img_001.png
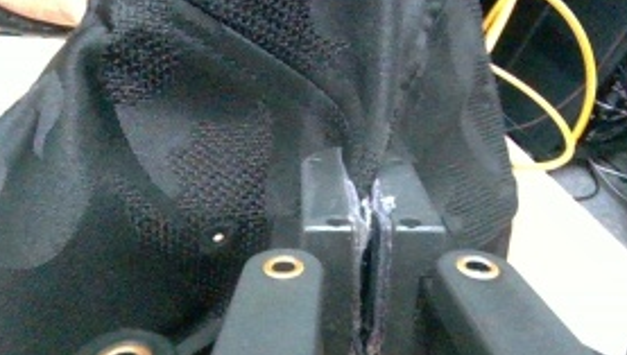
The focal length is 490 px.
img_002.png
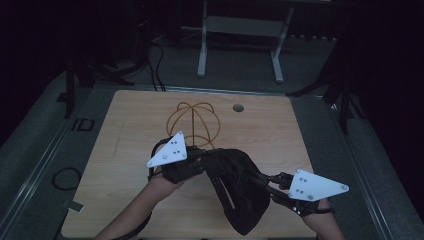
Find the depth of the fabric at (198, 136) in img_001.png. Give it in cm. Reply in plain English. 10.6 centimetres from the camera.
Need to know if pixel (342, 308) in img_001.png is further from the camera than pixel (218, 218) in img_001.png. No.
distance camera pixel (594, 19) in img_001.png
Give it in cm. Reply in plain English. About 145.6 centimetres from the camera.
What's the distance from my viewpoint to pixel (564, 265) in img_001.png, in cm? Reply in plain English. That's 52.0 centimetres.
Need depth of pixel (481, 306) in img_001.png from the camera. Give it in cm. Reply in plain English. Its depth is about 6.5 centimetres.
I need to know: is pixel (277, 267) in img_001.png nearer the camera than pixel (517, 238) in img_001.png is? Yes.
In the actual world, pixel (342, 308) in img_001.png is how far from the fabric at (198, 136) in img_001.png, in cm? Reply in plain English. Approximately 4.8 centimetres.
